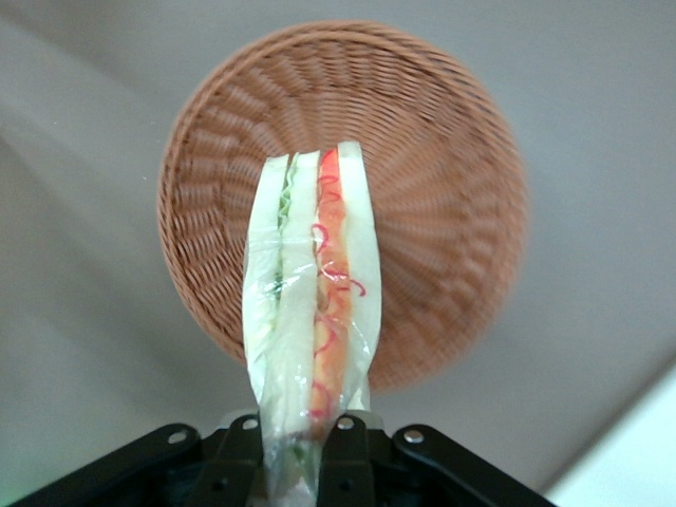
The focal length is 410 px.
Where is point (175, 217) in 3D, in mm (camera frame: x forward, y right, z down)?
(346, -140, -36)

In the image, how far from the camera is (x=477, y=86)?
281 millimetres

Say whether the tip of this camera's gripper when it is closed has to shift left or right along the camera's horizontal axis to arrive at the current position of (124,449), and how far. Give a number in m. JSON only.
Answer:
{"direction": "left", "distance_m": 0.044}

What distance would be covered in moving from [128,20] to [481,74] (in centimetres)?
31.5

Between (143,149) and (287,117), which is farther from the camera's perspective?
(143,149)

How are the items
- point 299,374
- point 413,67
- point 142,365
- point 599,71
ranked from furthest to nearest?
point 142,365 > point 599,71 > point 413,67 > point 299,374

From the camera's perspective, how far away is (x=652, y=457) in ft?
1.22

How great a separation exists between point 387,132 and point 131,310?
31.5 centimetres

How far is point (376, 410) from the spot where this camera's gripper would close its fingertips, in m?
0.27

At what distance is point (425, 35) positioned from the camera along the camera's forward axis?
1.095 ft

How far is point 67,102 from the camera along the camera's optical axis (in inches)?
15.41

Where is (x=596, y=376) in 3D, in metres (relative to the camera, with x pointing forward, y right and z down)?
(0.367, 0.230, 0.106)

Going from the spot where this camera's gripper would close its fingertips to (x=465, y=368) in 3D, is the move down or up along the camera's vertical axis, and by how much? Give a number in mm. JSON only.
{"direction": "down", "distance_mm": 50}

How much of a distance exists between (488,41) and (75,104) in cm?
38.0

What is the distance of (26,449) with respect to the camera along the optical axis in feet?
1.59

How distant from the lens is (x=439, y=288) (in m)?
0.36

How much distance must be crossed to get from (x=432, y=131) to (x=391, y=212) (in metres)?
0.07

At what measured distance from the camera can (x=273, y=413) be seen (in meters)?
0.12

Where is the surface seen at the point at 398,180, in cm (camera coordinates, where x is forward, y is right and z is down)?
(34.6, 4.9, -6.7)

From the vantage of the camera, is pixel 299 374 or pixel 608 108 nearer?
pixel 299 374

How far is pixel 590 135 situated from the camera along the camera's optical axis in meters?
0.33

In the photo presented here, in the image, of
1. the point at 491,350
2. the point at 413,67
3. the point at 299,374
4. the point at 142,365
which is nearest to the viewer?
the point at 299,374

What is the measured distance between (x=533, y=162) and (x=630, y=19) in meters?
0.12

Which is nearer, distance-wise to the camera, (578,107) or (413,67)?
(413,67)

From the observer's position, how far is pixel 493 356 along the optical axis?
378 mm

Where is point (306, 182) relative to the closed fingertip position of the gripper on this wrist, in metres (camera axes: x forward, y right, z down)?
(0.011, -0.002, -0.085)

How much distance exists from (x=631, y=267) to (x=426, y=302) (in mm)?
174
